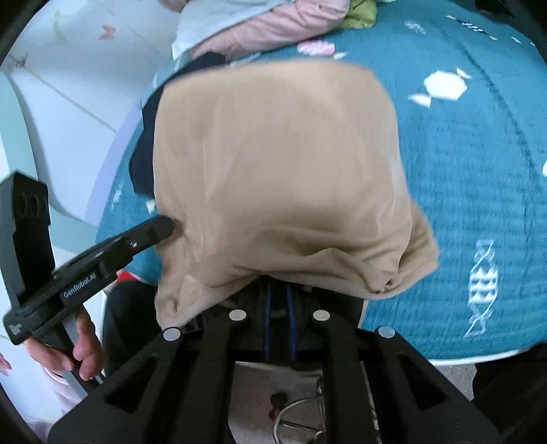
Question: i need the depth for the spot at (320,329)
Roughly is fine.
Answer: The spot at (320,329) sits about 0.07 meters away.

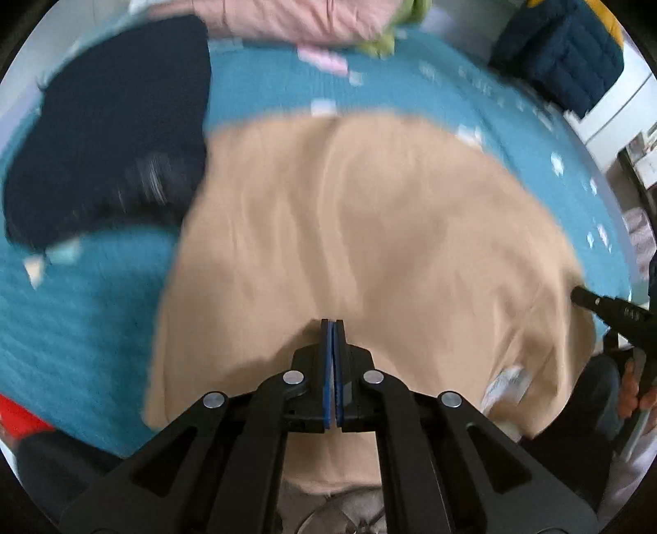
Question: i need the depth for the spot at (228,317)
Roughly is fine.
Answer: The spot at (228,317) sits about 0.11 meters away.

